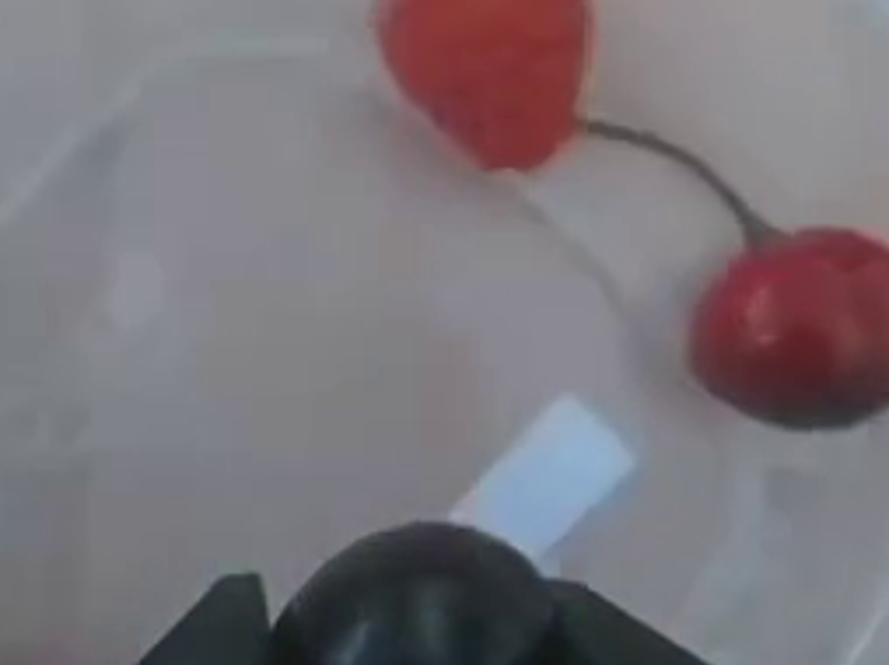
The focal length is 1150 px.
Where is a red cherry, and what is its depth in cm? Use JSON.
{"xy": [810, 309], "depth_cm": 12.4}
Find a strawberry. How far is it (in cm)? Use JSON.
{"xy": [484, 8], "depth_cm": 12.4}
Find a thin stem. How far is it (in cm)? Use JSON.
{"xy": [631, 134], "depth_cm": 14.6}
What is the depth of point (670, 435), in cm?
14.6
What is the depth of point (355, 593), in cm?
9.6
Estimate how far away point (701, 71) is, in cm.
14.6
